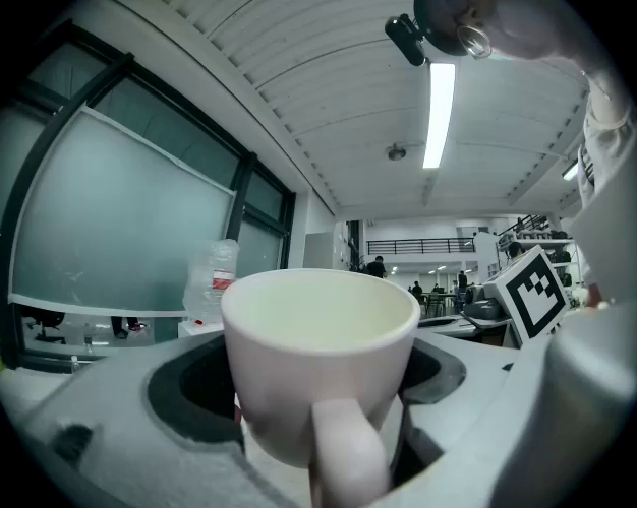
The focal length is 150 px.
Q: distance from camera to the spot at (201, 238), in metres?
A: ~1.118 metres.
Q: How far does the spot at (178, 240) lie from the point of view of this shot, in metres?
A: ~0.933 metres.
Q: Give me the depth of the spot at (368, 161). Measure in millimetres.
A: ~1910 millimetres.
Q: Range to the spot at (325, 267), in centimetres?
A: ~184.4 centimetres.
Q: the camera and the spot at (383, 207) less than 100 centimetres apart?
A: No.
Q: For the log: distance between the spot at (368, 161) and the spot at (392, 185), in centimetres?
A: ~69.9 centimetres.
